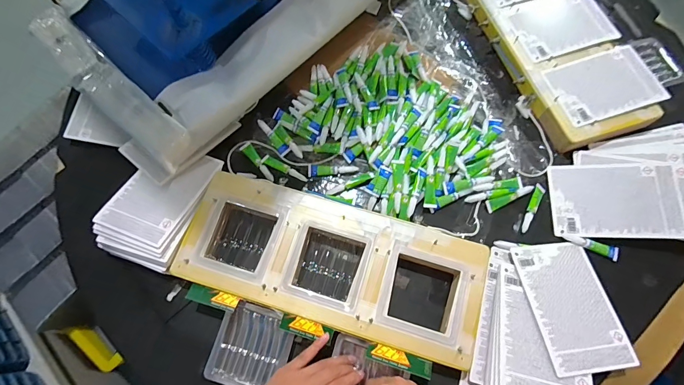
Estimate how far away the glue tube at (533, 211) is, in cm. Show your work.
Opposite edges: (541, 186), (521, 232)
Actual size ≈ 7.9 cm
Size in pixels = √((541 − 521)² + (232 − 186)²) = 50 px
Focal length ≈ 340 px
Depth = focal length × actual size / size in pixels = 340 × 7.9 / 50 = 53.7 cm
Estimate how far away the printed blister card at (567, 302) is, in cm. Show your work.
Opposite edges: (550, 243), (599, 372)
Actual size ≈ 19.0 cm
Size in pixels = √((599 − 550)² + (372 − 243)²) = 138 px
Depth = focal length × actual size / size in pixels = 340 × 19.0 / 138 = 46.8 cm
